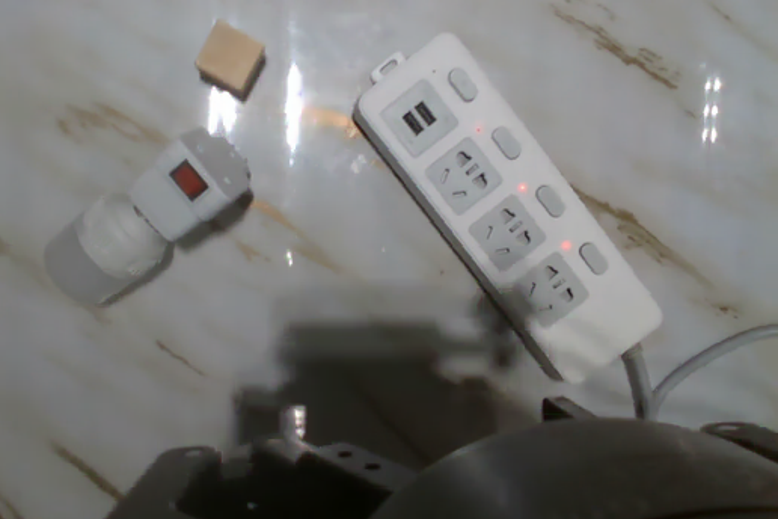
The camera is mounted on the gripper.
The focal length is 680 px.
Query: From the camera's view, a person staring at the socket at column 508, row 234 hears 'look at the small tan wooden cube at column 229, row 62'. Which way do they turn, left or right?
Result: left
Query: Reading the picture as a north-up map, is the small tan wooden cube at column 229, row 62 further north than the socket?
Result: yes
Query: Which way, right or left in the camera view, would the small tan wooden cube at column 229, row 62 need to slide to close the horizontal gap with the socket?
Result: right
